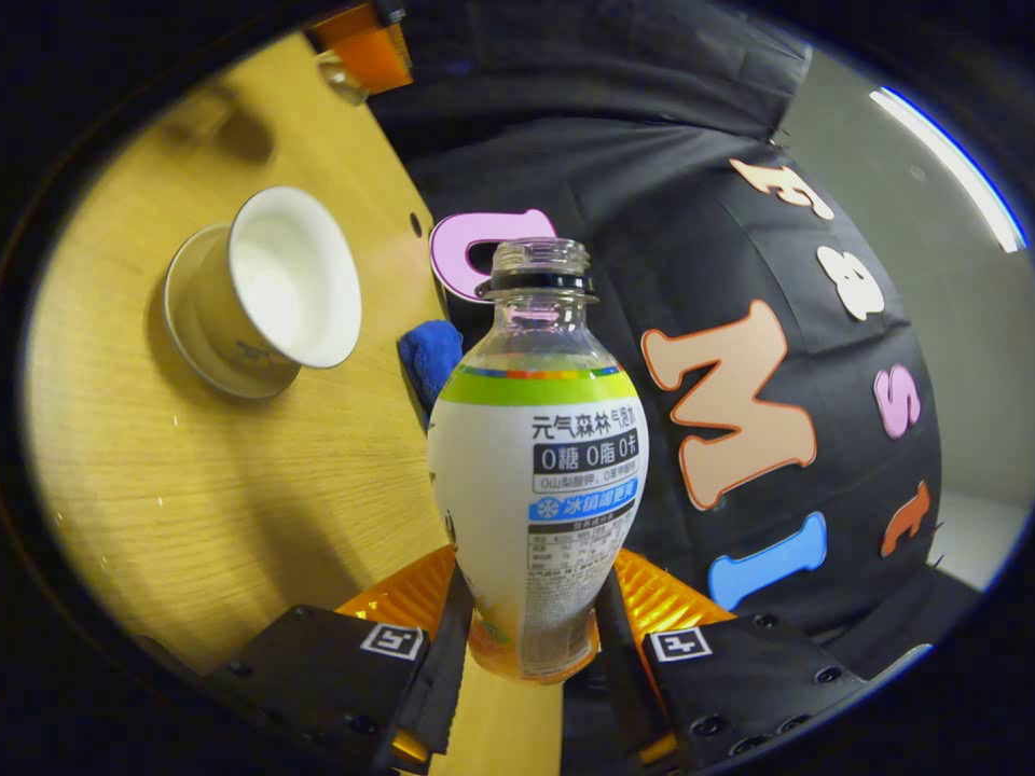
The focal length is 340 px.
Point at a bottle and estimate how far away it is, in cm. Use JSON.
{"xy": [538, 421], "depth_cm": 7.8}
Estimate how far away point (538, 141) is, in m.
0.70
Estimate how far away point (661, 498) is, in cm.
64.7
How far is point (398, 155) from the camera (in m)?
0.66
